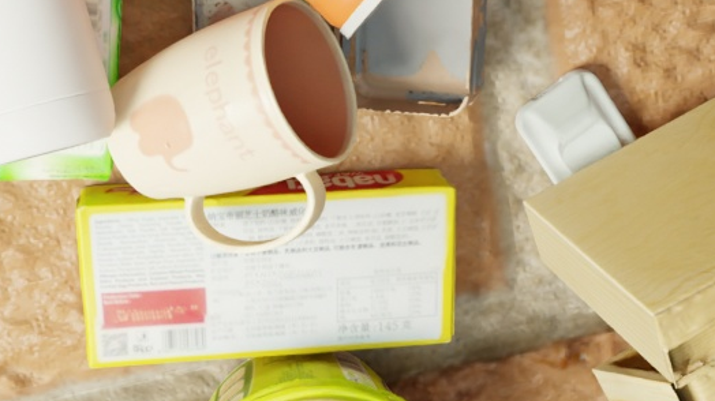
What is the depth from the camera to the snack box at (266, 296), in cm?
67.9
